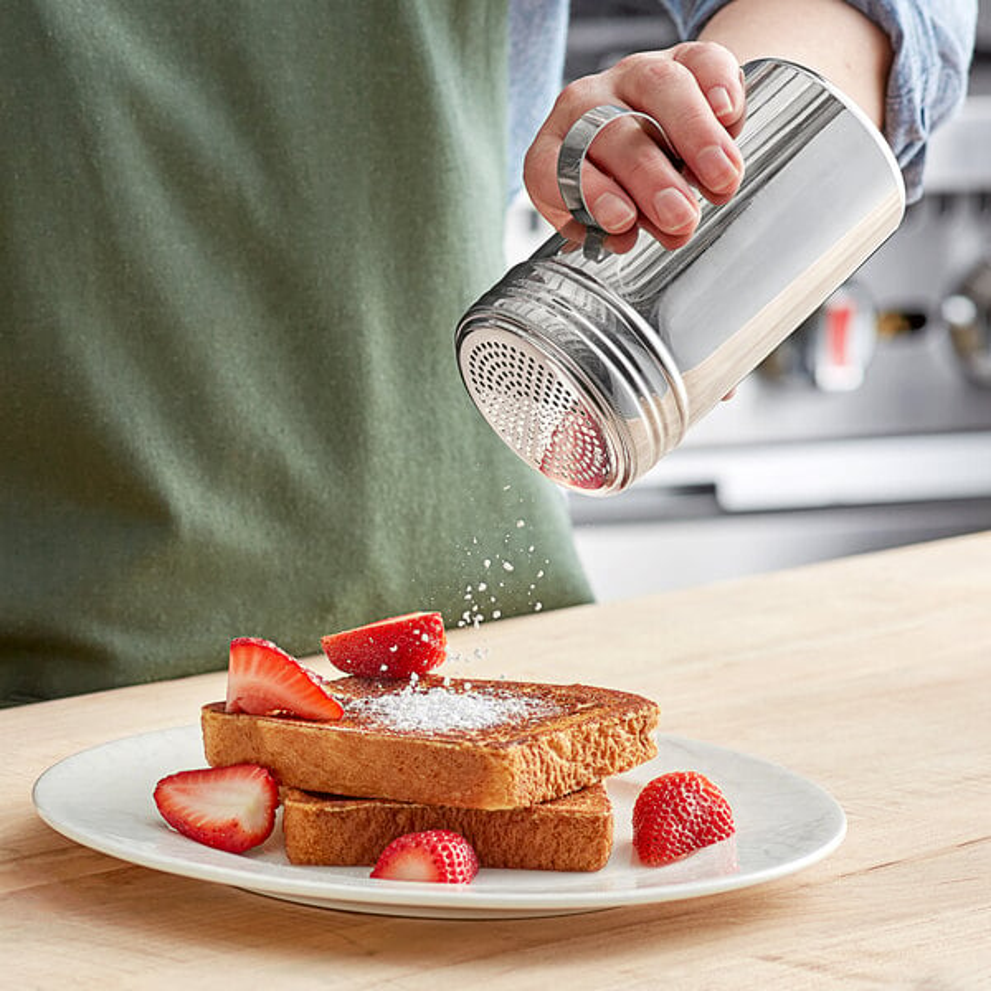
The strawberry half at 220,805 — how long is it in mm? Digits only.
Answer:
37
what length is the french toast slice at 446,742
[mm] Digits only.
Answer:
142
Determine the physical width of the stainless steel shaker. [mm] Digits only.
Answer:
93
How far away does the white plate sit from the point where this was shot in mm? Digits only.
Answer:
807
